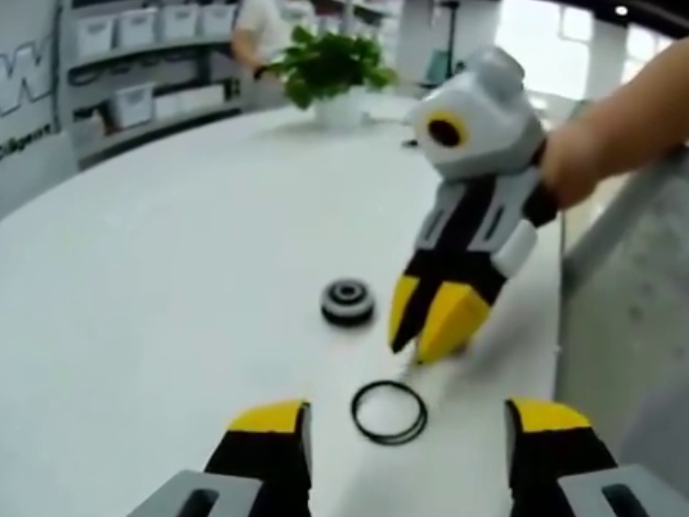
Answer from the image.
<question>From where this photo was taken, how far away is the point at x=386, y=462? (in millimetres) Return JSON.</question>
<answer>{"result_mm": 155}</answer>
<question>Looking at this photo, what's the depth of the point at x=130, y=282? (in millimetres) Return JSON.</question>
<answer>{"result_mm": 303}</answer>
<question>I'd like the distance from the camera to the point at x=409, y=441. (in millimetres) Return JSON.</question>
<answer>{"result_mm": 165}</answer>
<question>Please tell me the depth of the point at x=634, y=256 as seen from the camera. (in millimetres) Return JSON.</question>
<answer>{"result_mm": 219}</answer>
<question>Depth-wise, which is further back, the point at x=397, y=341 or the point at x=296, y=221? Return JSON.</question>
<answer>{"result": "point at x=296, y=221"}</answer>
<question>Give the depth of the point at x=573, y=14 relative to the camera. (in millimetres) Return JSON.</question>
<answer>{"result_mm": 2930}</answer>
